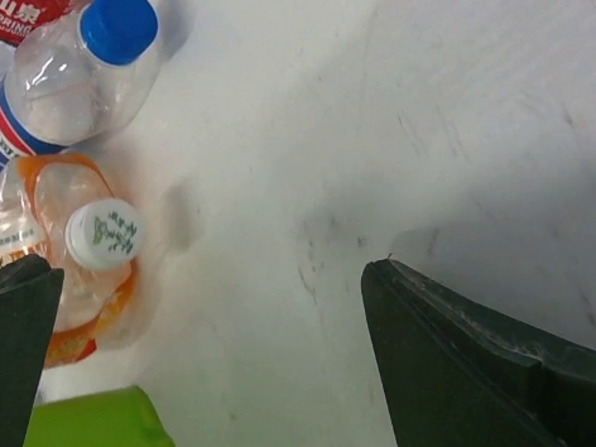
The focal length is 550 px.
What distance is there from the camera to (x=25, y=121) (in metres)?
0.270

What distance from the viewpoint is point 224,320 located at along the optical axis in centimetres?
22.9

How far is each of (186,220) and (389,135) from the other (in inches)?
4.66

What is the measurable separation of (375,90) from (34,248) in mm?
204

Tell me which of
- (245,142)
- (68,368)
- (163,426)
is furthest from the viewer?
(68,368)

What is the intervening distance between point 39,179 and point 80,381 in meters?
0.179

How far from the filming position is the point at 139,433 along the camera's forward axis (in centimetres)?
26.8

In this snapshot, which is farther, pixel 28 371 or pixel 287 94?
pixel 287 94

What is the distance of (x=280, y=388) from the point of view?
20.5cm

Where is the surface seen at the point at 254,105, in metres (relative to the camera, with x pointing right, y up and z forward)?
(-0.017, 0.044, 0.203)

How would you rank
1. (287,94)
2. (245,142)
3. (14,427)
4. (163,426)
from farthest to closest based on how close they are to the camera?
(163,426) → (245,142) → (287,94) → (14,427)

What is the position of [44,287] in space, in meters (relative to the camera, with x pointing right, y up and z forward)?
(-0.064, -0.016, 0.131)

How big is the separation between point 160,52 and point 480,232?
17.6cm

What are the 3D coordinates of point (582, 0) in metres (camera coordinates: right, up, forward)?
(0.058, 0.046, 0.119)

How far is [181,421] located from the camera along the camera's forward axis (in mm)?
264

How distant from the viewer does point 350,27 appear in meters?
0.166

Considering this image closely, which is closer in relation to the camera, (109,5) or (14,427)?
(14,427)

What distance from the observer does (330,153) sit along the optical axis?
176 mm

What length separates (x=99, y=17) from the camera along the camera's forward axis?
0.217m

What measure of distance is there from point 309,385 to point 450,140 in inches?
3.80

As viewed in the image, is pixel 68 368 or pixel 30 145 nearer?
pixel 30 145

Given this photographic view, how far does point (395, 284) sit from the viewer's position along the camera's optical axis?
0.130 m
